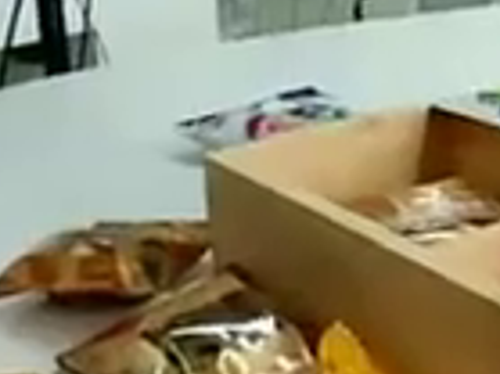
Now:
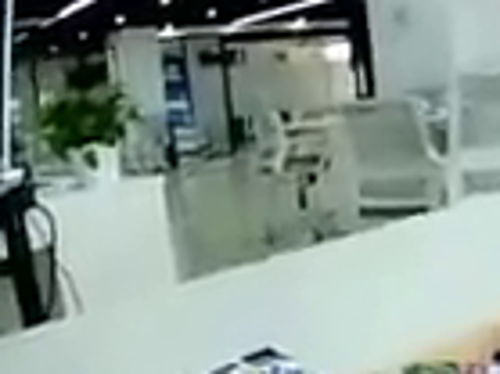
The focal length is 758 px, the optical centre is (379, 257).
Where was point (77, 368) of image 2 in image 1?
[90, 110]
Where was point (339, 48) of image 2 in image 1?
out of view
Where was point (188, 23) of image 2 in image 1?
out of view
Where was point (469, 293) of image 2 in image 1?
out of view
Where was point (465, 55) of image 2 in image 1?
out of view
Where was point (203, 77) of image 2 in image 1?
out of view
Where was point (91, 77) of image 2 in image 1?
out of view
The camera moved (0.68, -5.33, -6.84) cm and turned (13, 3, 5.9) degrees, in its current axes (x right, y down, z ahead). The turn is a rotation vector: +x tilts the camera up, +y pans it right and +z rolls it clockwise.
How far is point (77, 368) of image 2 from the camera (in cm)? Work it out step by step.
In image 1: (90, 110)
Lens distortion: too large to triangulate
Depth: about 55.6 cm
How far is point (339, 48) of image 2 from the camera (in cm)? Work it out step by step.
In image 1: out of view, so can't triangulate
Depth: about 553.5 cm
